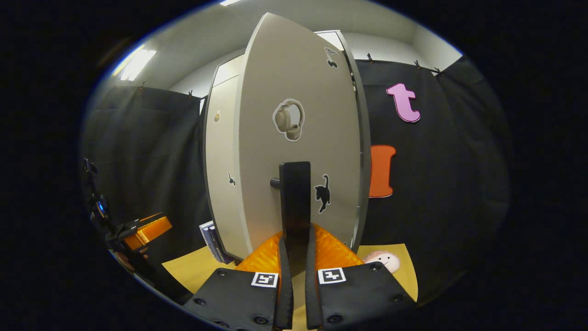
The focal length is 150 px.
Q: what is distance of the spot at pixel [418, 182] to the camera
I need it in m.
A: I'd say 0.500 m.
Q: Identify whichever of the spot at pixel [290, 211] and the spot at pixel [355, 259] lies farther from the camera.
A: The more distant is the spot at pixel [290, 211].
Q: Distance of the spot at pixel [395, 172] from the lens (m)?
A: It's 0.538 m away.
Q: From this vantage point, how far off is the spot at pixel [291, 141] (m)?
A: Close to 0.128 m.
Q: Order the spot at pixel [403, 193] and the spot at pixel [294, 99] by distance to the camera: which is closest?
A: The spot at pixel [294, 99] is closest.
